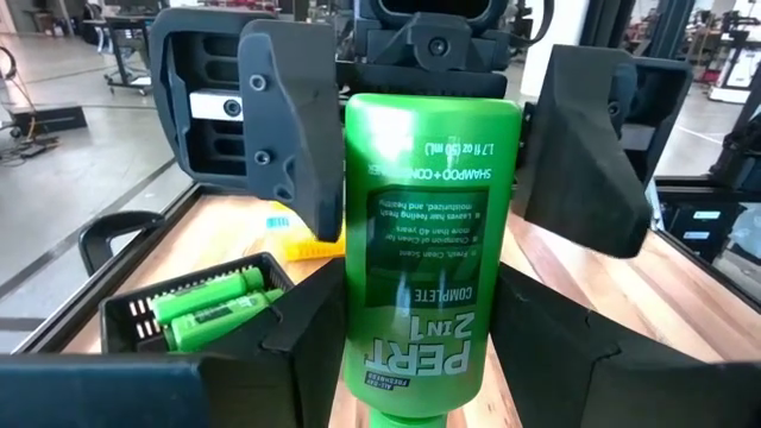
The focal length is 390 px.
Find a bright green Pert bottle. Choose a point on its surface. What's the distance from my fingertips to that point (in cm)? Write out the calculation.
Where the fingertips would meet: at (418, 285), depth ≈ 11.0 cm
Bright green Pert bottle: at (432, 144), depth ≈ 7.4 cm
Ahead = object depth − fingertip depth = 7.4 − 11.0 = -3.6 cm
Right of the fingertips ≈ -0.1 cm
Down from the fingertips ≈ -3.3 cm
Distance = √(ahead² + right² + down²) = √((-3.6)² + (-0.1)² + (-3.3)²) = 4.9 cm
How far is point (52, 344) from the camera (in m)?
0.349
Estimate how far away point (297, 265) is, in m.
0.488
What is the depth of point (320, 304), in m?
0.076
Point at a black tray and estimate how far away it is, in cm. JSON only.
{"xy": [131, 328], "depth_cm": 35.2}
